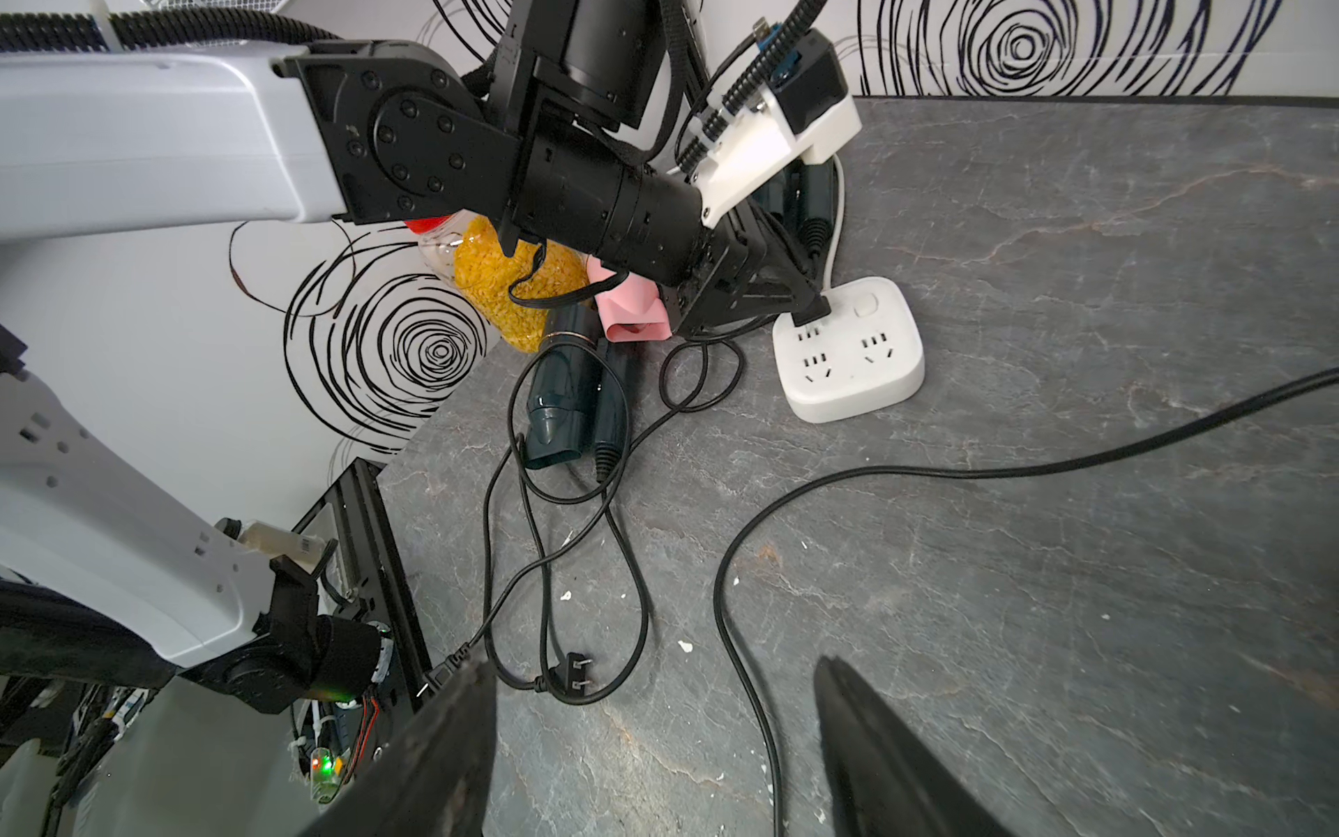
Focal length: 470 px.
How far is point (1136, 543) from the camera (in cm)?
24.0
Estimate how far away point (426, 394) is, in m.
0.694
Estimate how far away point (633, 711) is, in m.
0.319
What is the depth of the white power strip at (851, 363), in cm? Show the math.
Real span ≈ 9.8 cm
Edge pixels: (828, 290), (867, 411)
Apparent span = √((867 − 828)² + (411 − 290)²) = 127 px
Depth = focal length × real span ÷ apparent span = 470 × 9.8 ÷ 127 = 36.3 cm
